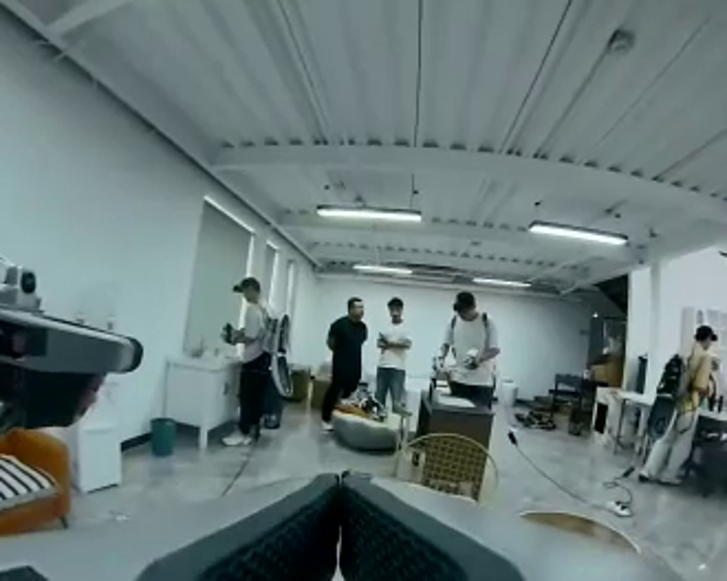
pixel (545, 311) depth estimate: 558cm
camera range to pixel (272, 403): 343cm
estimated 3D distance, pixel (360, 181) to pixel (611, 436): 479cm
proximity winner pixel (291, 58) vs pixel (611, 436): pixel (291, 58)
